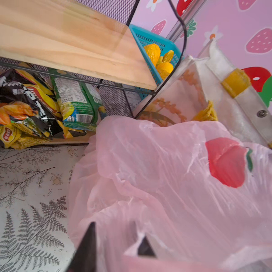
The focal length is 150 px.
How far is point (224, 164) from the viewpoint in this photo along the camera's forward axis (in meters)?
0.16

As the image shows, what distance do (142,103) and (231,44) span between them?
1.651 ft

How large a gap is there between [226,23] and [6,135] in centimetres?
72.6

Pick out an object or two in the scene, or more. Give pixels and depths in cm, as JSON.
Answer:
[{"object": "pink bag", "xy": [162, 177], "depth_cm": 14.8}]

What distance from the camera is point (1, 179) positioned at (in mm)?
203

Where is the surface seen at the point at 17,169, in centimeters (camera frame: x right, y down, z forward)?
(-19.2, 5.1, 22.1)

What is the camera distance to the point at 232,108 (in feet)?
1.10

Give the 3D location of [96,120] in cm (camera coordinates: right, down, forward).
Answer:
(-7.9, -2.8, 28.7)

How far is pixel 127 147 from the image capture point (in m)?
0.17

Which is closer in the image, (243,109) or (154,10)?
(243,109)

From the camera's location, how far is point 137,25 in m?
0.53

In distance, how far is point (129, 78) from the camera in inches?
8.67

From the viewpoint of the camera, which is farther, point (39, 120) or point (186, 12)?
point (186, 12)

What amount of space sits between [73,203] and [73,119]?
12.9cm

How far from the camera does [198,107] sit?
0.746ft

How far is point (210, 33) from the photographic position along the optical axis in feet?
2.05

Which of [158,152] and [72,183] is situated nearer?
[158,152]

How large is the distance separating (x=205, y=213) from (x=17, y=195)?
0.25 metres
